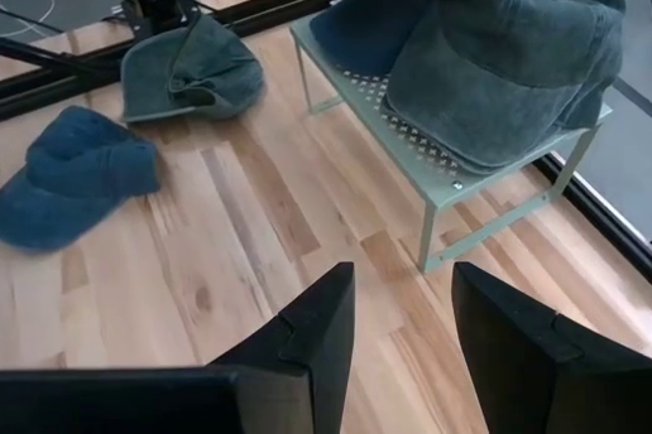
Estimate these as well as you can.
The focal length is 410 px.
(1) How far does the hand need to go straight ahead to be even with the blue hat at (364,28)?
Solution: It's 39.4 centimetres.
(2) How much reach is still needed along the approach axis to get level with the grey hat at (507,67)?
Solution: Something like 27.2 centimetres.
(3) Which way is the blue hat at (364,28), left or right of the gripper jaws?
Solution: I'd say left.
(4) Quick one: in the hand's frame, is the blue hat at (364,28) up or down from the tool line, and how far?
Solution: Go 8.2 centimetres up.
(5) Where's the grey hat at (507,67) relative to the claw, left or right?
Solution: Right for the grey hat at (507,67).
